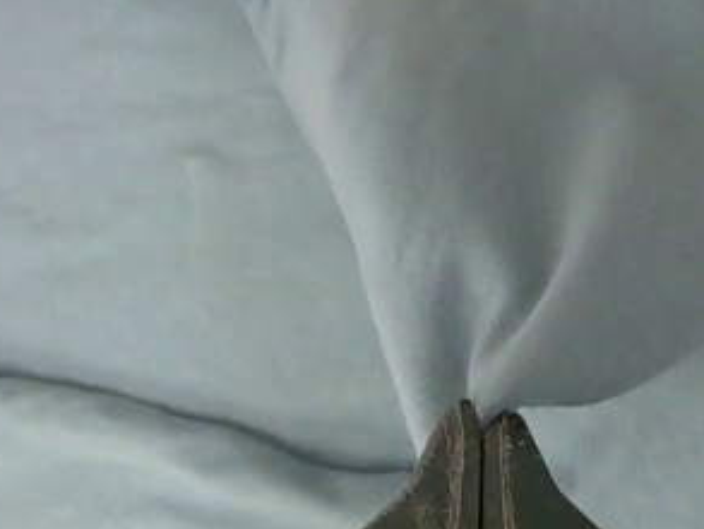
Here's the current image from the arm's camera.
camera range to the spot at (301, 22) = 0.312 m
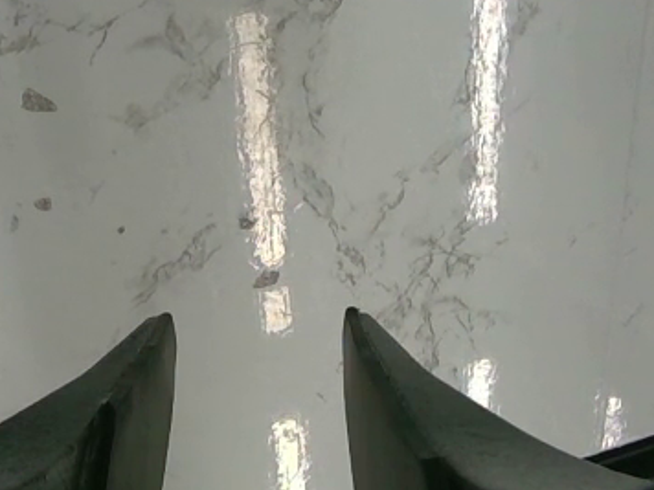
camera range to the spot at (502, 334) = 0.331 m
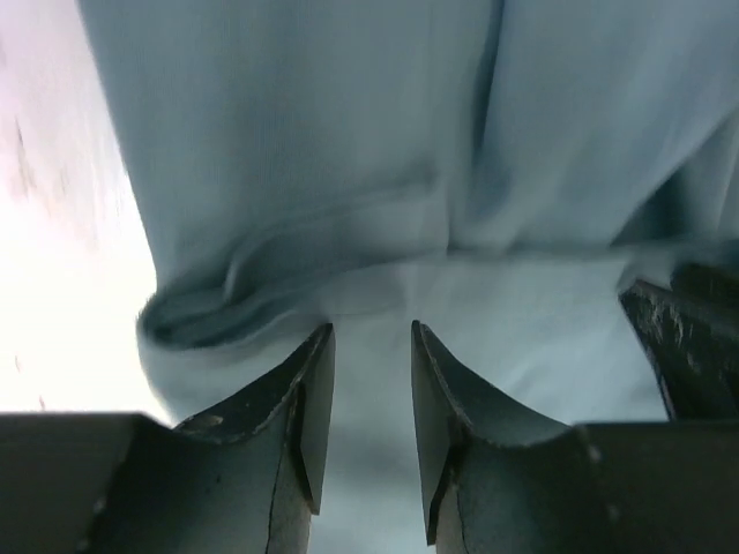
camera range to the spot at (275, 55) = 0.124 m
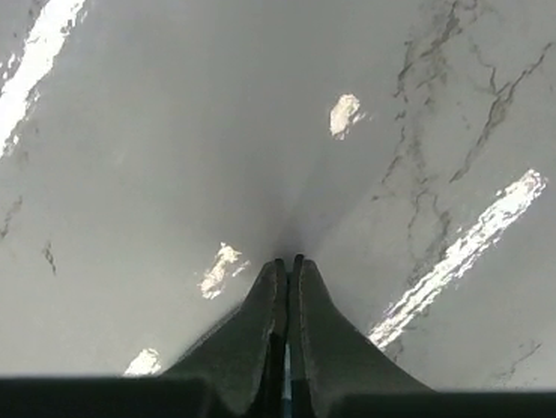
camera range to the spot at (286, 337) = 0.099 m
